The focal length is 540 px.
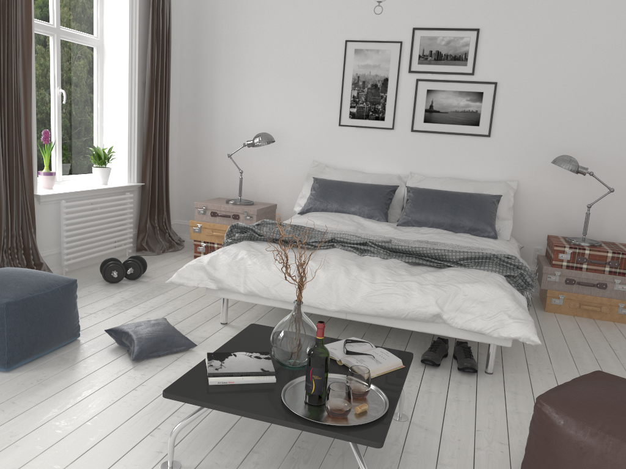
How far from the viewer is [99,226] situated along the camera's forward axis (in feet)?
15.4

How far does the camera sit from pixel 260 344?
97.1 inches

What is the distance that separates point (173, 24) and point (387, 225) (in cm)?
311

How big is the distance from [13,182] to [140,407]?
2210mm

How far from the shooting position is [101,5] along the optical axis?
499 centimetres

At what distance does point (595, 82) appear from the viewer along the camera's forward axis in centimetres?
463

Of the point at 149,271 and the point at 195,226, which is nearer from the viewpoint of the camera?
the point at 149,271

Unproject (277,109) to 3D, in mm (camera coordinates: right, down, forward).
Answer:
(-364, -1279, 5518)

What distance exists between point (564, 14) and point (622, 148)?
1245 millimetres

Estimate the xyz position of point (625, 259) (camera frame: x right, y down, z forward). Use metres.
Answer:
(2.38, 0.19, 4.13)

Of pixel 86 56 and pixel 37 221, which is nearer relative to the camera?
pixel 37 221

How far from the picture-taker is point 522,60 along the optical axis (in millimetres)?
4774

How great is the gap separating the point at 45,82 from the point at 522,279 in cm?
402

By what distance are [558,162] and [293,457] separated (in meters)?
3.31

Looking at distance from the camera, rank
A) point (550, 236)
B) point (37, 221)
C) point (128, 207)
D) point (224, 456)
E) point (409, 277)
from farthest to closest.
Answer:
point (128, 207) > point (550, 236) > point (37, 221) > point (409, 277) > point (224, 456)

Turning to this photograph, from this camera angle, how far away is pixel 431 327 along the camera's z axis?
3.06 meters

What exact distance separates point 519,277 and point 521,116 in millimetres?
2188

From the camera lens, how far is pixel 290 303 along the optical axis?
3.23 metres

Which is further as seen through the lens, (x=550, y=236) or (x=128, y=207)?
(x=128, y=207)

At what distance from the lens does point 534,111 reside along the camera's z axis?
189 inches

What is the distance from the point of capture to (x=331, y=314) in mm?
3233

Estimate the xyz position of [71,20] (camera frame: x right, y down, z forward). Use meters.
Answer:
(-2.10, -1.86, 4.70)

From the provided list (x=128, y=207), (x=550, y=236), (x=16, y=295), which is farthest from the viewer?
(x=128, y=207)
